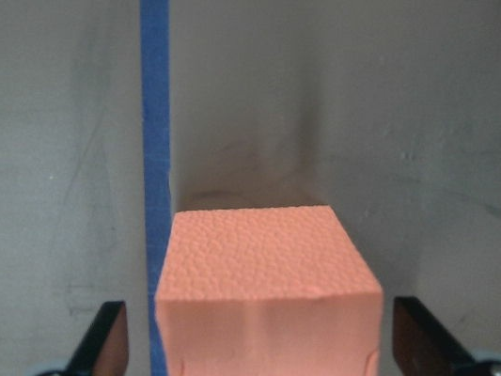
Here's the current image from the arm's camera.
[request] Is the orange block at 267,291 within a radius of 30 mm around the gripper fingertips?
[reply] No
